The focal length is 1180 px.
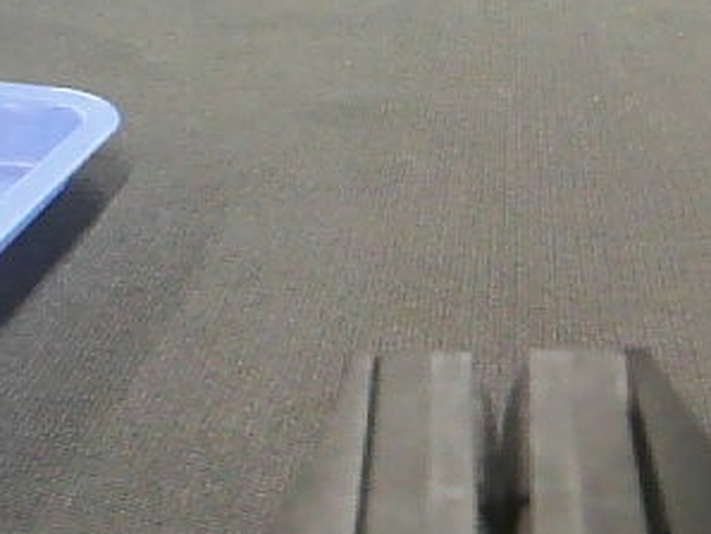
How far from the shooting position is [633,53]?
0.636 m

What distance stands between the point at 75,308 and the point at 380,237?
0.114m

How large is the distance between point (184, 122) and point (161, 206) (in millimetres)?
85

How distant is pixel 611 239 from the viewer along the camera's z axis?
456mm

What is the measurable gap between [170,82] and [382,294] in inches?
8.98

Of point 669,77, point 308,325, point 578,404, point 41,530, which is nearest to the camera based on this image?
point 578,404

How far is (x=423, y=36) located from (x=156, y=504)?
0.391 m

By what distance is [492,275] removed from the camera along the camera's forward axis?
0.431 meters

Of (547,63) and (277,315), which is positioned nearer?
(277,315)

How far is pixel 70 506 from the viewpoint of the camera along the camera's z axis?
0.330 metres

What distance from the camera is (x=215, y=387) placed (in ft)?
1.218

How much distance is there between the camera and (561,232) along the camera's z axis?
0.460m

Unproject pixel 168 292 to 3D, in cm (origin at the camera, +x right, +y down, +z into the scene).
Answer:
(-6.4, 0.8, 42.3)

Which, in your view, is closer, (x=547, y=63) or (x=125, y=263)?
(x=125, y=263)

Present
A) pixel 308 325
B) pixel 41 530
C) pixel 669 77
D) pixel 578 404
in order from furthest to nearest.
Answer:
pixel 669 77
pixel 308 325
pixel 41 530
pixel 578 404

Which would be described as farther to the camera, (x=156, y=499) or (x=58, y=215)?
(x=58, y=215)

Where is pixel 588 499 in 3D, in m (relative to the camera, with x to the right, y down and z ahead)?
(0.018, 0.018, 0.092)

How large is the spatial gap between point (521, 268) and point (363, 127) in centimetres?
14.3

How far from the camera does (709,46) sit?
2.111ft

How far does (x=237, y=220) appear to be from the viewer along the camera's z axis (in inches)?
18.46

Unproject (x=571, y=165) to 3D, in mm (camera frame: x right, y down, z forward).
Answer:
(95, -44, 513)

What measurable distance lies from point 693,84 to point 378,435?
0.535 m

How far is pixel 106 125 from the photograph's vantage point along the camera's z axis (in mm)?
487
